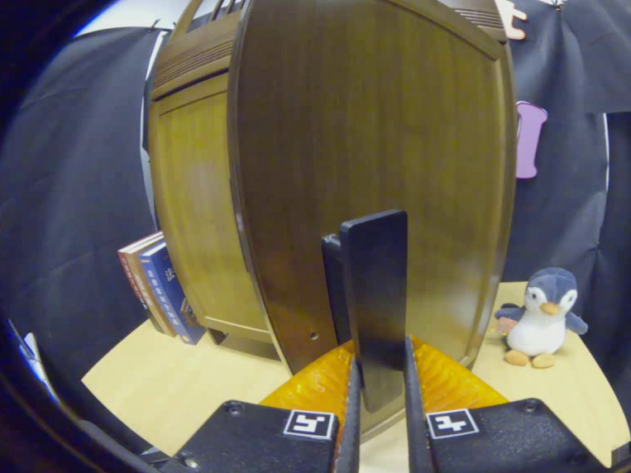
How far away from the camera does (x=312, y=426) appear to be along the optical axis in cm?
6.1

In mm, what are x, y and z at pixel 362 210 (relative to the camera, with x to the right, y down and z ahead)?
(28, -18, 157)

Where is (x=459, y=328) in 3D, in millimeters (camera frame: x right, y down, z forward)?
(182, 141, 288)

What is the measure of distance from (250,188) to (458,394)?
0.130m

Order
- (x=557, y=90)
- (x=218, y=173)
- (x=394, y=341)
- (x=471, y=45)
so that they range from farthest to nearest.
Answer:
(x=557, y=90) → (x=218, y=173) → (x=471, y=45) → (x=394, y=341)

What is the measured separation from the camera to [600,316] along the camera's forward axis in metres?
0.464

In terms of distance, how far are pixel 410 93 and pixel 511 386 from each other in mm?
538

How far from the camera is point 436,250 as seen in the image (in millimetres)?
209

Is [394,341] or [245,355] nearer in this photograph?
[394,341]

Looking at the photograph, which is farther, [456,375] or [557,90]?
[557,90]

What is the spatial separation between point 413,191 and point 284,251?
106mm

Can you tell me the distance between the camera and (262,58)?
0.098m

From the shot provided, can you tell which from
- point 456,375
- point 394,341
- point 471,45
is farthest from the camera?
point 471,45

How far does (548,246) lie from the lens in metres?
0.665

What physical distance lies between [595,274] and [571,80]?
0.861 m

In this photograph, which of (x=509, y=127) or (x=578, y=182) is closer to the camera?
(x=509, y=127)

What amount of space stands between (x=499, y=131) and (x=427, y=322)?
25.1 centimetres

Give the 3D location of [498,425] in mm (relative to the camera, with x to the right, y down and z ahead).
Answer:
(47, 65, 43)

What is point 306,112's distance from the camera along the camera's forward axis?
0.392ft

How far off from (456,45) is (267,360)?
65.4cm

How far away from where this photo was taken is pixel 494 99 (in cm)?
19.7

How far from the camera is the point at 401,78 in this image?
14.3cm

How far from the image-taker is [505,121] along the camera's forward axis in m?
0.210
